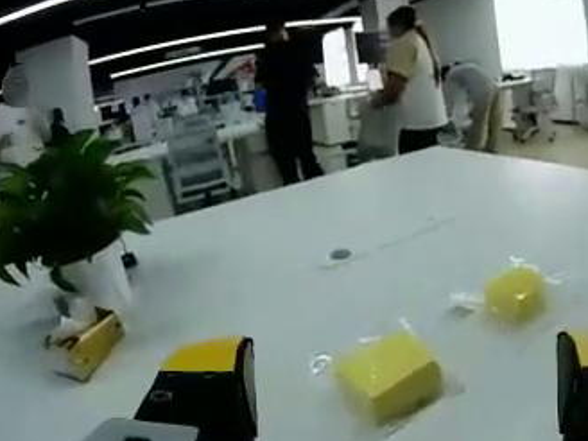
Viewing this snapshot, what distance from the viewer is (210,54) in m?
6.014

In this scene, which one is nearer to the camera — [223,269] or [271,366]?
[271,366]

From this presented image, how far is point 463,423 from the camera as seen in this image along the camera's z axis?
11.78 inches

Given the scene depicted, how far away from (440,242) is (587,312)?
1.042ft

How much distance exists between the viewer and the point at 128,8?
4.403 meters

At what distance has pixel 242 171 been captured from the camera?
3.427m

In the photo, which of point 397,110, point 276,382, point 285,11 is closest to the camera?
point 276,382

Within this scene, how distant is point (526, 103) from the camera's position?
12.855ft

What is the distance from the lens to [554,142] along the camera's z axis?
3.633 metres

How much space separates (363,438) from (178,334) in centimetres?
34.2

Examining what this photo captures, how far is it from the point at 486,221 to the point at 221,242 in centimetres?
59.5

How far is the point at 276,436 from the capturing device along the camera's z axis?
0.349 metres

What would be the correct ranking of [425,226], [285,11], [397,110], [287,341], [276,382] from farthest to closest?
[285,11], [397,110], [425,226], [287,341], [276,382]

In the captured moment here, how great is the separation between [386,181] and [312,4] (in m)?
6.127

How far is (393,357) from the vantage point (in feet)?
1.202

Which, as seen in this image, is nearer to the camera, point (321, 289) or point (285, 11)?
point (321, 289)

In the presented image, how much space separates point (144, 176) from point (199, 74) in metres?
5.985

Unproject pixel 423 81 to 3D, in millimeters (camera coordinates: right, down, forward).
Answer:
(756, -830, 2059)

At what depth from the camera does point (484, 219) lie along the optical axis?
68.9 centimetres

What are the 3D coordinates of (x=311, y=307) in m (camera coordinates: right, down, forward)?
(0.021, 0.131, 0.566)

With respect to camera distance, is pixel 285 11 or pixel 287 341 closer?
pixel 287 341

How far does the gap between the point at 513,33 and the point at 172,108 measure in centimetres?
542.7

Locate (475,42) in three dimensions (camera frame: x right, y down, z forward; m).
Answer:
(2.876, -2.922, 5.181)
